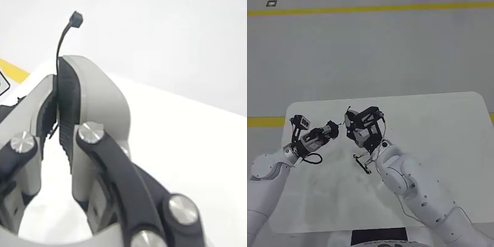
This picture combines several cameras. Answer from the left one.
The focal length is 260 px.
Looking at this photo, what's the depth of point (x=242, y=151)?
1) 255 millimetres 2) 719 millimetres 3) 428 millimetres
3)
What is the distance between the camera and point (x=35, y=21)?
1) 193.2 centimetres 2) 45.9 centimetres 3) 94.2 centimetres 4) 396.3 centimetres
1)
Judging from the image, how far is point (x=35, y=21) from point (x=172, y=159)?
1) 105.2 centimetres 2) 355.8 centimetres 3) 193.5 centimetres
3)
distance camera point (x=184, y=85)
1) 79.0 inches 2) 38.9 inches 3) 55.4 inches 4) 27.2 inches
3)
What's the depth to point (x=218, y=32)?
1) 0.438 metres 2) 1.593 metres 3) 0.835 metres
2)
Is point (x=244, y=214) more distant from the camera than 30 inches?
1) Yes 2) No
2)
